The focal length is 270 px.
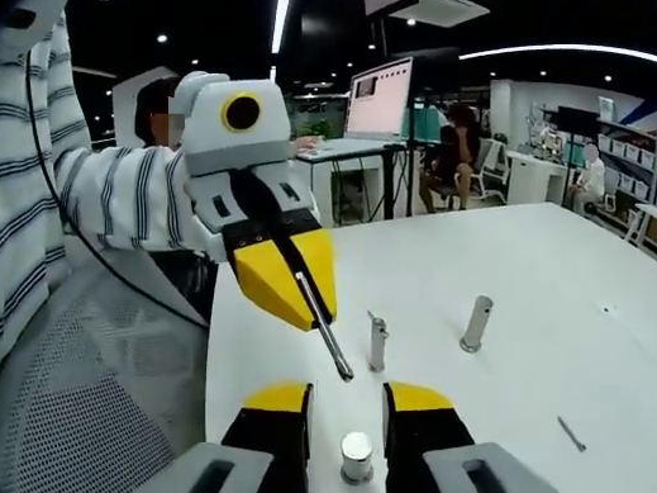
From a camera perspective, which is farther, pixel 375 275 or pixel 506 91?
pixel 506 91

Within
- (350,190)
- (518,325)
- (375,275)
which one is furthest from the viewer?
(350,190)

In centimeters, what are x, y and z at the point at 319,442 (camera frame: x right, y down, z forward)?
(-0.8, 16.3, 18.1)

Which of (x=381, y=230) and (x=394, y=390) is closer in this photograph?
(x=394, y=390)

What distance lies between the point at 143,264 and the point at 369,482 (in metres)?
0.331

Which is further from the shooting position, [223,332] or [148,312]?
[223,332]

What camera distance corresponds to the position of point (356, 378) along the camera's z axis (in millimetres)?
244

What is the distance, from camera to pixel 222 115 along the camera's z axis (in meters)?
0.146

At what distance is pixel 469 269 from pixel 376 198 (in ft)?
6.223

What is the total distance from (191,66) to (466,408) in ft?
18.940

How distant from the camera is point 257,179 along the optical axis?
0.177 metres

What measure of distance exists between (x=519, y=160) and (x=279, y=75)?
4806 mm

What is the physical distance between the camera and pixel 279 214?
15.5 centimetres

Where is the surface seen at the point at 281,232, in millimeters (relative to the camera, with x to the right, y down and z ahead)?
(-26, -8, 145)

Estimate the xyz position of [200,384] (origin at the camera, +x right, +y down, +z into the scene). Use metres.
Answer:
(-0.154, 0.162, 0.264)

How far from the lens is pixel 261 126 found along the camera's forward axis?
0.162 metres

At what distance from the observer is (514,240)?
50.6 cm

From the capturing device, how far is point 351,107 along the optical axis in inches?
33.72

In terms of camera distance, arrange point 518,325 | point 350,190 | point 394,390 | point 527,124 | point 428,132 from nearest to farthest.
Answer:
point 394,390
point 518,325
point 428,132
point 350,190
point 527,124

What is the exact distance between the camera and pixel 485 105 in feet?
15.956

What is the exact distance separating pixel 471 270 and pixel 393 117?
44.8 centimetres

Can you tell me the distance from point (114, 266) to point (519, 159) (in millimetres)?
3703

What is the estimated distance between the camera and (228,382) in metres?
0.244
